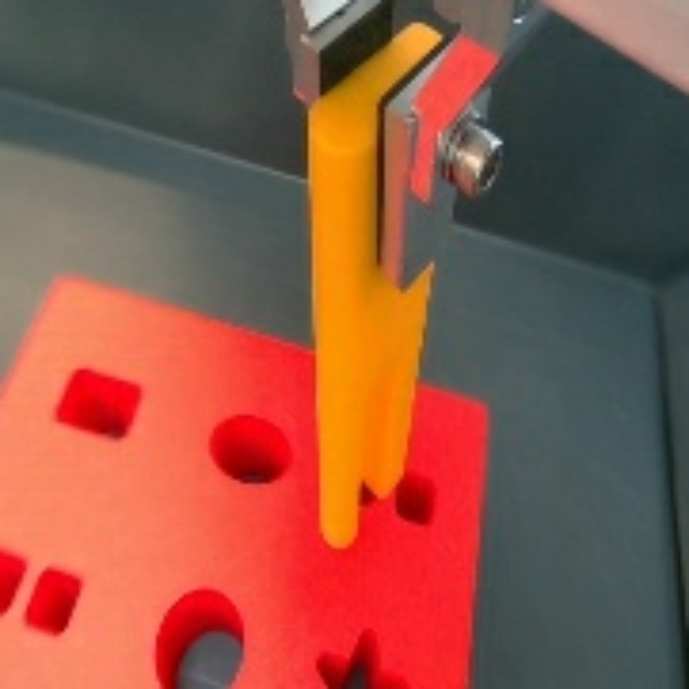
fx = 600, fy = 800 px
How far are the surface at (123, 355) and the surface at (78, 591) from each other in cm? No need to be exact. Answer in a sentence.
As the crow flies, the surface at (123, 355) to the surface at (78, 591) is 9 cm.
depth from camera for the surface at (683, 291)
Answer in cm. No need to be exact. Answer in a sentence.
The distance between the lens and the surface at (683, 291) is 39 cm.
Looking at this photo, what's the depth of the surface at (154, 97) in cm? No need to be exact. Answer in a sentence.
The surface at (154, 97) lies at roughly 42 cm from the camera.
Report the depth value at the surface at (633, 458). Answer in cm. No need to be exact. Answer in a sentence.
As far as I can tell, the surface at (633, 458) is 35 cm from the camera.
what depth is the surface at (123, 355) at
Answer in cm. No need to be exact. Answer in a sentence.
Relative to the camera, the surface at (123, 355) sits at a depth of 30 cm.
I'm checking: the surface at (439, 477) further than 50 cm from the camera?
No.
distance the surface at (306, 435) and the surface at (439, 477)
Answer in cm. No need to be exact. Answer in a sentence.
The 3D distance between the surface at (306, 435) and the surface at (439, 477) comes to 7 cm.
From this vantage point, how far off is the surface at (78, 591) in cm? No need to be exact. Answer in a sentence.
The estimated depth of the surface at (78, 591) from the camera is 26 cm.
